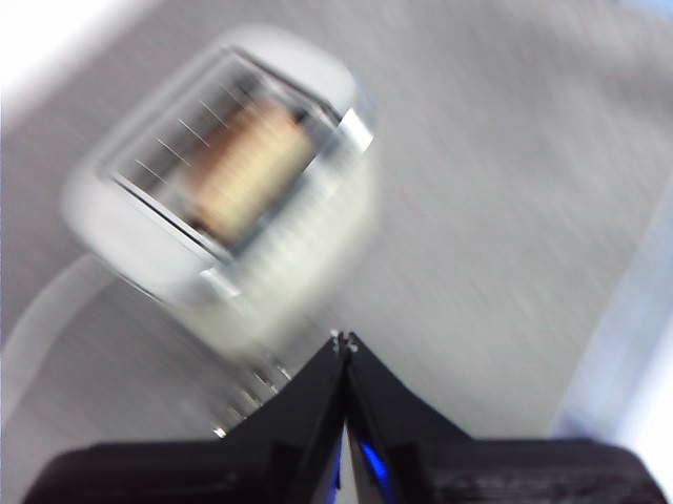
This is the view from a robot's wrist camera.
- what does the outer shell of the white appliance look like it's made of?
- probably plastic
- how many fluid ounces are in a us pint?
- 16 fluid ounces
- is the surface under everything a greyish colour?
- yes, the surface looks grey.
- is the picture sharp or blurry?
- it's quite blurry, as if the camera was moving.
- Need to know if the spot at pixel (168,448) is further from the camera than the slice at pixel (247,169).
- no
